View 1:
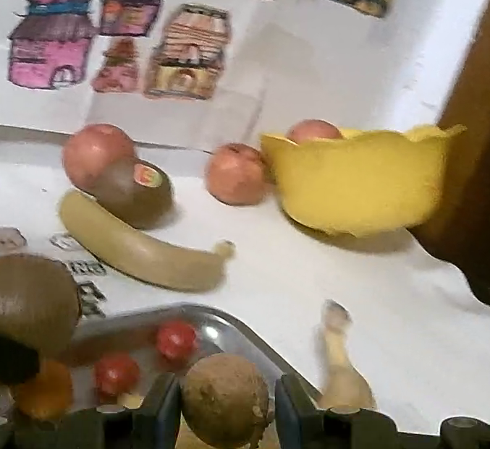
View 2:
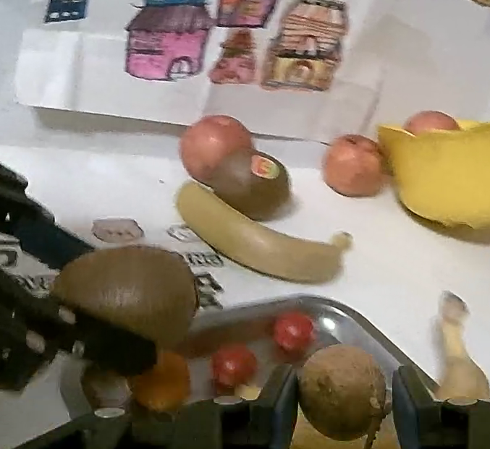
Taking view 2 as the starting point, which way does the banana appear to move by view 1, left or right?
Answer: left
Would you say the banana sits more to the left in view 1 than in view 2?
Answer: yes
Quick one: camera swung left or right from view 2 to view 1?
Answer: right
